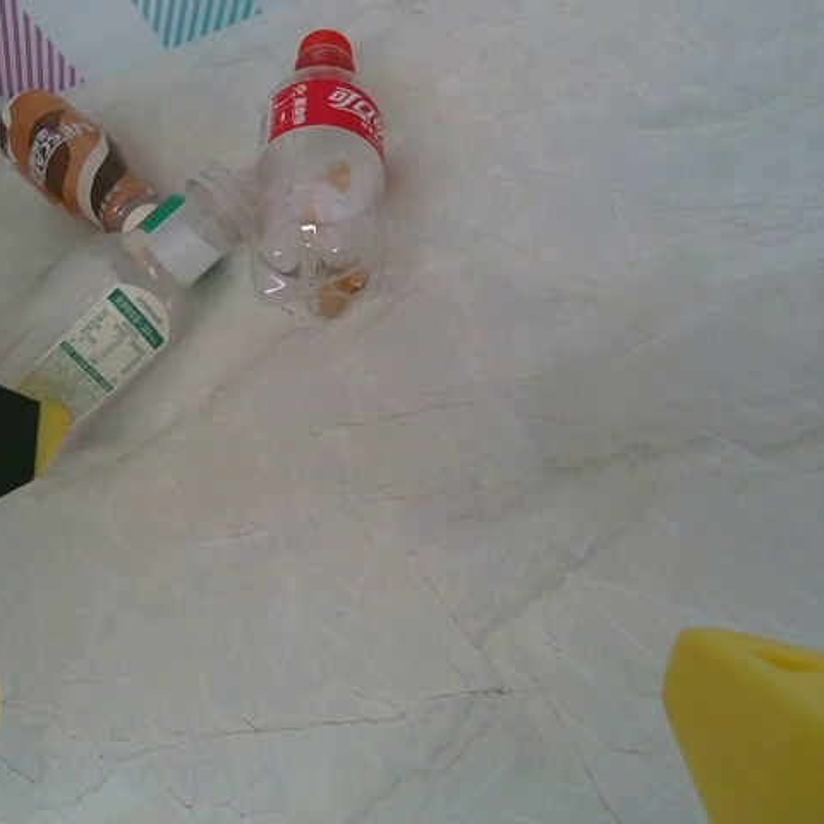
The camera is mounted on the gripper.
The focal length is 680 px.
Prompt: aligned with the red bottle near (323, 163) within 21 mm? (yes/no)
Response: No.

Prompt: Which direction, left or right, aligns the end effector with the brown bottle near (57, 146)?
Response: My answer: left.

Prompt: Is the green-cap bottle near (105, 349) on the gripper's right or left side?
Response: The answer is left.

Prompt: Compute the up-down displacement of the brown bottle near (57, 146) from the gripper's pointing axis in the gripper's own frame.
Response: Approximately 39 mm up.

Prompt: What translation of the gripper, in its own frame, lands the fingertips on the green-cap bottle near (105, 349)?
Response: It's 103 mm left, 43 mm down and 236 mm forward in the gripper's frame.

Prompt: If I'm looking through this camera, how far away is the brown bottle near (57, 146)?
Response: Roughly 401 mm.

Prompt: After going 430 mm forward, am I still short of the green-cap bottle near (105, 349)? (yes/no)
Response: No.

